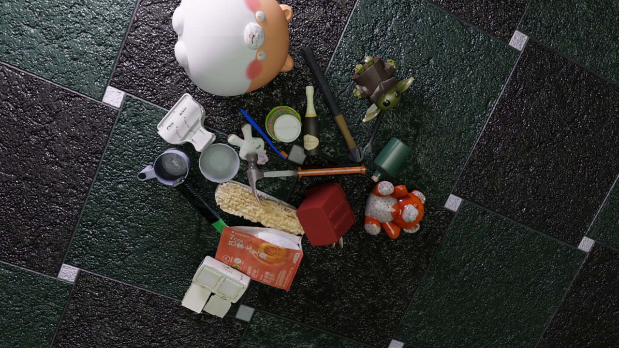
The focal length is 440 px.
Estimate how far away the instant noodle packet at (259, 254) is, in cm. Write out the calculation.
Opposite edges: (219, 239), (299, 264)
True span across the view ≈ 23.0 cm
Apparent span = sqrt((299 - 219)^2 + (264 - 239)^2) = 84 px
Depth = focal length * true span / apparent span = 440 * 23.0 / 84 = 120.5 cm
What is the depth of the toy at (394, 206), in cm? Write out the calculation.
Opposite edges: (364, 209), (423, 209)
True span across the view ≈ 16.9 cm
Apparent span = 423 - 364 = 59 px
Depth = focal length * true span / apparent span = 440 * 16.9 / 59 = 126.0 cm
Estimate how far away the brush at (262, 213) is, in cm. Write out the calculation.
Opposite edges: (214, 193), (300, 224)
True span across the view ≈ 25.3 cm
Apparent span = sqrt((300 - 214)^2 + (224 - 193)^2) = 91 px
Depth = focal length * true span / apparent span = 440 * 25.3 / 91 = 122.3 cm
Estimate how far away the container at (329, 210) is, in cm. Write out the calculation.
Opposite edges: (312, 188), (337, 242)
True span across the view ≈ 16.5 cm
Apparent span = sqrt((337 - 312)^2 + (242 - 188)^2) = 60 px
Depth = focal length * true span / apparent span = 440 * 16.5 / 60 = 121.0 cm
